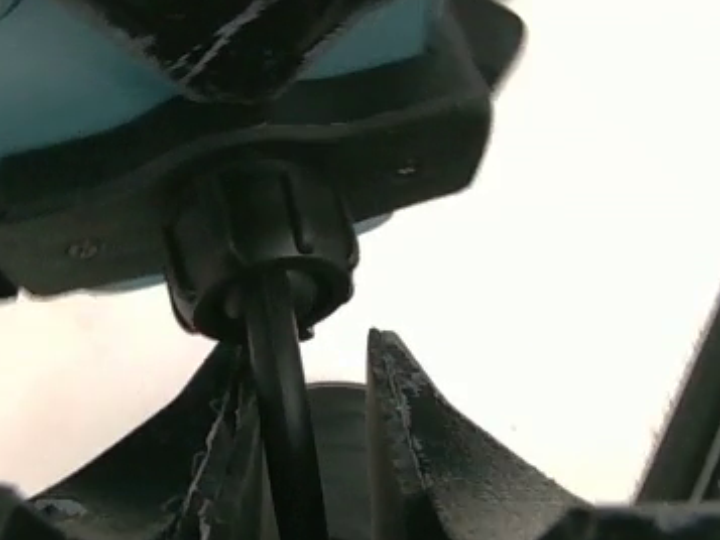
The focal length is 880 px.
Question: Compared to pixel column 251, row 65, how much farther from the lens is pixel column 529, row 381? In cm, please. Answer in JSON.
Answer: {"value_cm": 18.8}

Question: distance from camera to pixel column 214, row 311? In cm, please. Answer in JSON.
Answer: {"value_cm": 12.2}

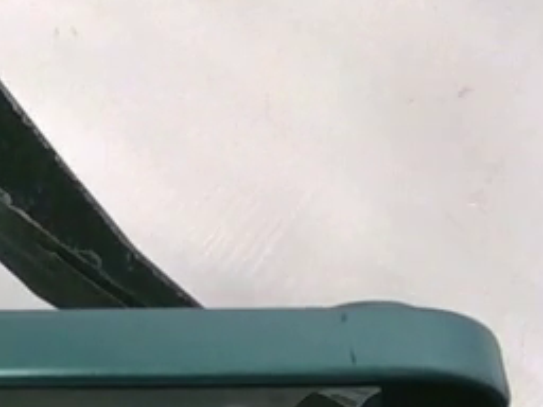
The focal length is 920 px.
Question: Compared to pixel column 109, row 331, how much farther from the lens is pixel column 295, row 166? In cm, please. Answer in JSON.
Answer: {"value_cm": 36.4}

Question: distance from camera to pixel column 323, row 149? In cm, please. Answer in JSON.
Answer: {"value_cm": 45.6}

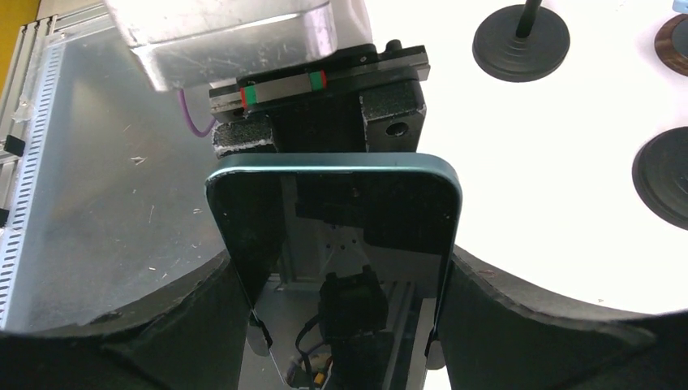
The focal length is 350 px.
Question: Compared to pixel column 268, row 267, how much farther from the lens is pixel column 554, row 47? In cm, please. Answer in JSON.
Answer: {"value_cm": 30.4}

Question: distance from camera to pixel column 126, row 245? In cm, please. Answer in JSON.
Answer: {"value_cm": 47.2}

